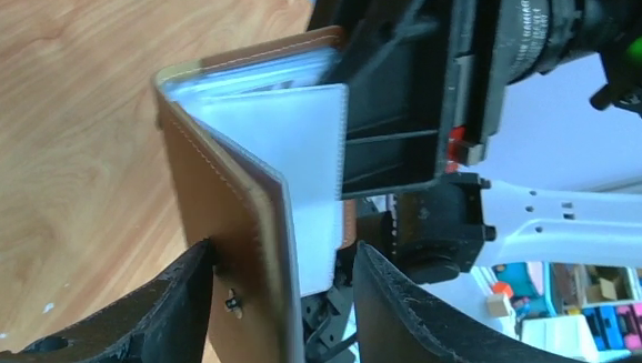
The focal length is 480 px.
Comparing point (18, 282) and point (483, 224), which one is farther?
point (483, 224)

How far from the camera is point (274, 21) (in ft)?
1.70

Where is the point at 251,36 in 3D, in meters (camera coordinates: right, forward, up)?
(-0.069, 0.474, 0.143)

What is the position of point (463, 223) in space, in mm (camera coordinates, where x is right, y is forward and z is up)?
(114, 396, -34)

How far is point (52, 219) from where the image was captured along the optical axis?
0.26 m

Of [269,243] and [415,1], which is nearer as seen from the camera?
[269,243]

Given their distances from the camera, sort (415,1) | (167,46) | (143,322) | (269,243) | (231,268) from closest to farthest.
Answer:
(143,322) < (269,243) < (231,268) < (415,1) < (167,46)

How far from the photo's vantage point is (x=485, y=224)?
0.40 meters

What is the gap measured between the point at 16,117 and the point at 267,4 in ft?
1.04

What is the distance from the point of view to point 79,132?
291 millimetres

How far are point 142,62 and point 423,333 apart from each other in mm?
327

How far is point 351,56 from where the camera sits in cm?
17.1

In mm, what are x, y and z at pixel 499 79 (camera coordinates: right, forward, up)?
(65, 183, 38)

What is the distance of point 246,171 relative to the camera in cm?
11.1

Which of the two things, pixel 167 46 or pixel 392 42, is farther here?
pixel 167 46

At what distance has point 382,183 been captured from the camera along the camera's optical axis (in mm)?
196

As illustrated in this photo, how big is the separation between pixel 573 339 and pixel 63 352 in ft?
12.46

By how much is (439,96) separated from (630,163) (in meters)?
0.60

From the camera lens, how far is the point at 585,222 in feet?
1.29

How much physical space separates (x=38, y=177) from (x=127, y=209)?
0.192 ft

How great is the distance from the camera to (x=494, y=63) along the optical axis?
0.585 ft

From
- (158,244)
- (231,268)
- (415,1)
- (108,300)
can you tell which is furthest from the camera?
(158,244)

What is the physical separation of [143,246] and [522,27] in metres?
0.25
